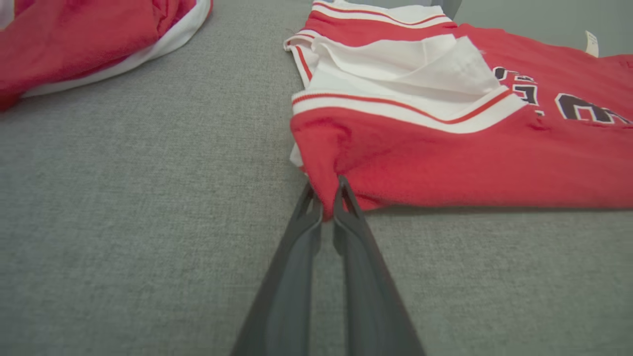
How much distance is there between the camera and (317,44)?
0.186 meters

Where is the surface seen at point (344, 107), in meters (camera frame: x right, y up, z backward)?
(0.013, 0.029, -0.110)

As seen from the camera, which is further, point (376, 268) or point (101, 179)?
point (101, 179)

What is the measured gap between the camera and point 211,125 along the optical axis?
14.2cm

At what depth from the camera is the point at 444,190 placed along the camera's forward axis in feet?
0.402

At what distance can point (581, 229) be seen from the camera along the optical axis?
0.127m

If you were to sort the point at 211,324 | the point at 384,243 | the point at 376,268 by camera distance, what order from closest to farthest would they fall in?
the point at 376,268
the point at 211,324
the point at 384,243

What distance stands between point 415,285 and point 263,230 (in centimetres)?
7.1

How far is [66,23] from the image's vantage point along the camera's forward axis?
0.133 meters

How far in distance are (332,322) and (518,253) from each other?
9.7cm

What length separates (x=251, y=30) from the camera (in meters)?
0.221

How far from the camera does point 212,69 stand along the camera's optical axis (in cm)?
17.6

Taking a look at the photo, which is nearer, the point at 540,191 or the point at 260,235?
the point at 260,235

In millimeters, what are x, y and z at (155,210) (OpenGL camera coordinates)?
(-75, -19, -110)

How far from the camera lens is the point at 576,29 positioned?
0.599 metres

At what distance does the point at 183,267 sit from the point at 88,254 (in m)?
0.041

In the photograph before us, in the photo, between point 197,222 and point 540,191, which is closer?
point 197,222

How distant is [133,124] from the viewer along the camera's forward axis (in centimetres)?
13.8

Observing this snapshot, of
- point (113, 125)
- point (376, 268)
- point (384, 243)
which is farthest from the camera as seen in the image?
point (113, 125)

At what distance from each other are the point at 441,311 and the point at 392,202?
0.050 metres

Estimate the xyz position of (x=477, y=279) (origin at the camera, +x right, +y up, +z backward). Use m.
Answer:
(0.073, -0.050, -0.108)

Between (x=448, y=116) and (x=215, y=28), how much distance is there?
0.211 metres

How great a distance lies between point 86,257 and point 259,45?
18.4 cm
